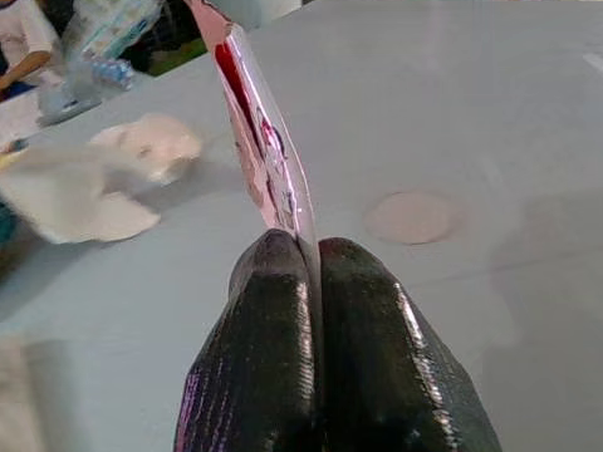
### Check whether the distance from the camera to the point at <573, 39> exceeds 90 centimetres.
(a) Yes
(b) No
(b)

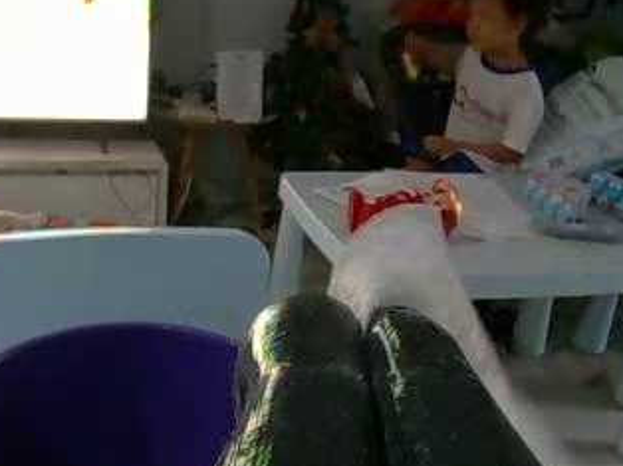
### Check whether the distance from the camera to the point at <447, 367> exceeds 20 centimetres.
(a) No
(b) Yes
(a)

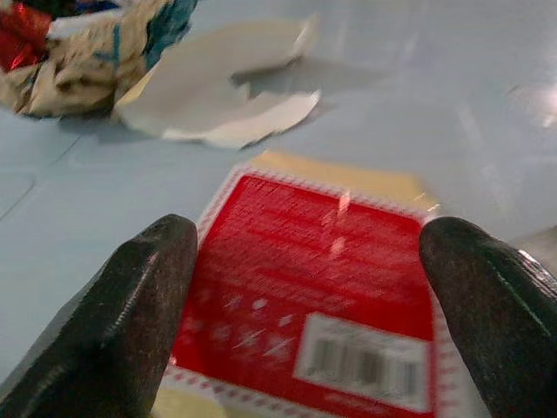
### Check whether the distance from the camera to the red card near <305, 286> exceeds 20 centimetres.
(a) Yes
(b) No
(b)

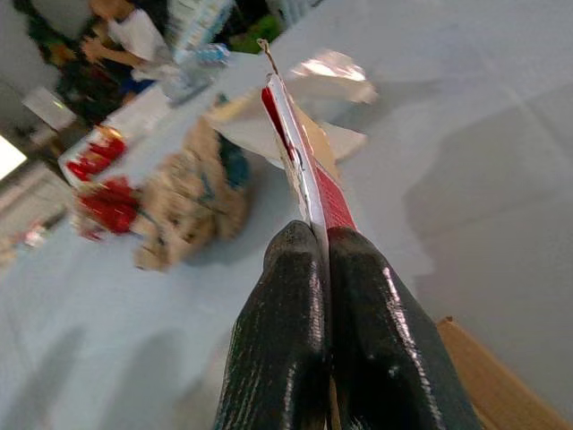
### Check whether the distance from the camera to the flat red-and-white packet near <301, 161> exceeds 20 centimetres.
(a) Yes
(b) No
(b)

